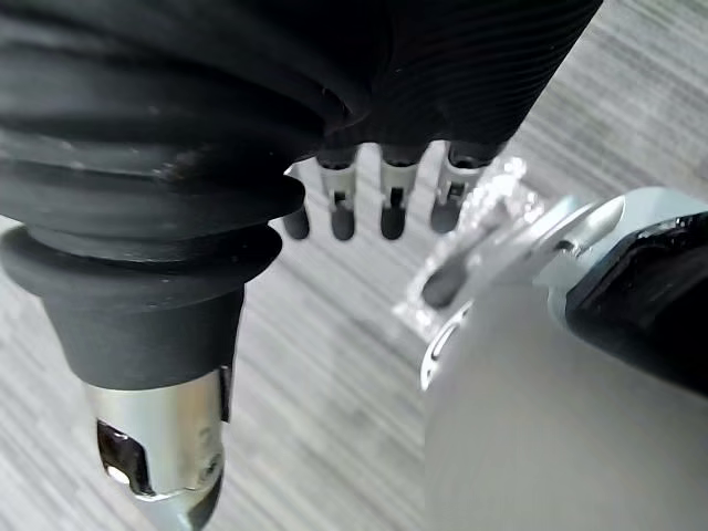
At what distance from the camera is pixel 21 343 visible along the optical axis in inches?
29.68

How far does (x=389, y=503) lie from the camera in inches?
23.33

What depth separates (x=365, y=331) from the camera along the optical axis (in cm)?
58.0

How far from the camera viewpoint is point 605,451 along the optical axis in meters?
0.146

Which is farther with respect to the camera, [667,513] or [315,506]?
[315,506]

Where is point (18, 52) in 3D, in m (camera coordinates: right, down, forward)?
(-0.036, -0.025, 0.035)

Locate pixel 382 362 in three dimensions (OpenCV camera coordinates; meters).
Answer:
(0.063, 0.141, 0.577)

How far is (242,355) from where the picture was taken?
0.633 meters

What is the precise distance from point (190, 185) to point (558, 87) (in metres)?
0.677

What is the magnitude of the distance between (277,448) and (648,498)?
60.8 cm

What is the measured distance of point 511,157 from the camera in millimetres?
548

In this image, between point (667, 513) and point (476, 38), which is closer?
point (476, 38)

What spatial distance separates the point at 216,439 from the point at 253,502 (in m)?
0.705

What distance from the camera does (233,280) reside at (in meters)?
0.063

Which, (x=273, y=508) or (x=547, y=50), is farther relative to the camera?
(x=273, y=508)

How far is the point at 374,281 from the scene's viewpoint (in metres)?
0.579

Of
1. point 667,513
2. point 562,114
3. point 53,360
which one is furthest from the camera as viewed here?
point 53,360

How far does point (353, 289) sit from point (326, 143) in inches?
18.77

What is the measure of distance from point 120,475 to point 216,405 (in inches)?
1.65

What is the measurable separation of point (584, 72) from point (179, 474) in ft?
2.364

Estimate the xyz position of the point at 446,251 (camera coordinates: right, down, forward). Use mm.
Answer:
(170, -49, 563)

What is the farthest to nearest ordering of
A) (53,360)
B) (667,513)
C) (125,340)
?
(53,360)
(667,513)
(125,340)

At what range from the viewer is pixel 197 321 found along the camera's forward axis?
2.55 inches
